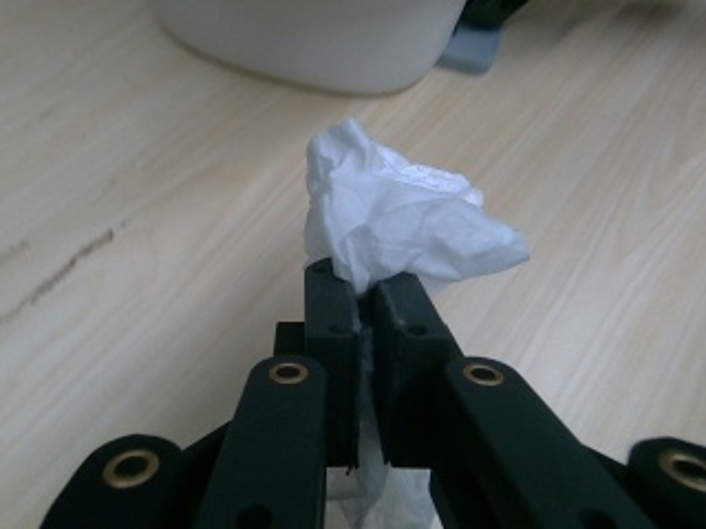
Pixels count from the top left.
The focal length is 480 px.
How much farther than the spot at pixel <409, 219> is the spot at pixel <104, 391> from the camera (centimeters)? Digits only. 7.8
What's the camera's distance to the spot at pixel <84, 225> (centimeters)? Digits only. 21.5
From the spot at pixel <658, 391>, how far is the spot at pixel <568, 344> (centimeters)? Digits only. 4.3
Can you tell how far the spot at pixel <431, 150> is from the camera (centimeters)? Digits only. 26.6
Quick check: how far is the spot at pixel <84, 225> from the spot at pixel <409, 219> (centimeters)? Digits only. 17.5
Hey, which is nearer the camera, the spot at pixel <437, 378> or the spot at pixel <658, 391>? spot at pixel <437, 378>
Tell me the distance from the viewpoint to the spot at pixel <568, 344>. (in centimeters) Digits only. 22.8
